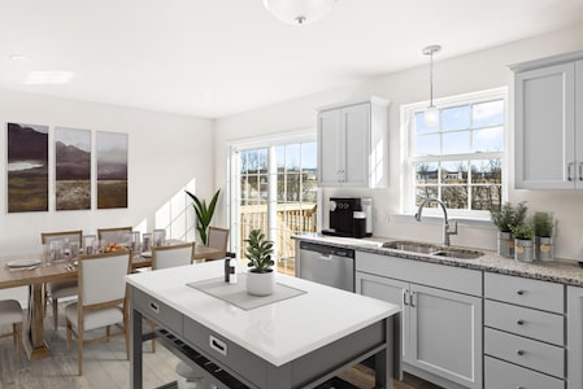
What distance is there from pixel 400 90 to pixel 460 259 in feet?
5.74

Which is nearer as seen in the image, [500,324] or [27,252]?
[500,324]

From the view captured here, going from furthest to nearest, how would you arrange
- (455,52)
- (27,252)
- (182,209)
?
(182,209) > (27,252) > (455,52)

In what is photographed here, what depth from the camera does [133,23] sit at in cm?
246

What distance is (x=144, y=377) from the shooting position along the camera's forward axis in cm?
277

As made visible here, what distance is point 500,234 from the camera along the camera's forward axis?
9.48 ft

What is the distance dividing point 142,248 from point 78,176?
1523 millimetres

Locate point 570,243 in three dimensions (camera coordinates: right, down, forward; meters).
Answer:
(1.91, 0.34, 2.76)

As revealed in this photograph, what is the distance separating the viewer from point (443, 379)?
2.81 m

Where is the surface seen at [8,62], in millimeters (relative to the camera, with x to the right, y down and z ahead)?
(-2514, -1169, 3104)

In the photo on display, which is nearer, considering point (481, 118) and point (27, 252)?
point (481, 118)

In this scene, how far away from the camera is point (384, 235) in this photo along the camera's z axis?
3750 mm

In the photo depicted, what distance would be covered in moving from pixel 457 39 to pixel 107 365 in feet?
12.3

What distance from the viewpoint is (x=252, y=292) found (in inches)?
71.4

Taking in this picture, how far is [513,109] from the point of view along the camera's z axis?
2938mm

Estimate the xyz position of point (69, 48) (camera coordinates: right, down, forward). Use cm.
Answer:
(-178, -117, 283)

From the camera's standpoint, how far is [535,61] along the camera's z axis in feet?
8.43

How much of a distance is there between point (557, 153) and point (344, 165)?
5.53ft

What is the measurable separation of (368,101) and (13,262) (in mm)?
3495

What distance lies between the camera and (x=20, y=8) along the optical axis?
217 centimetres

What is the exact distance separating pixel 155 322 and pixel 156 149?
3797 millimetres

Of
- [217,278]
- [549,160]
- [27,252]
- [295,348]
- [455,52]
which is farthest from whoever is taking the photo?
[27,252]

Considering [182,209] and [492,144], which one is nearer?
[492,144]
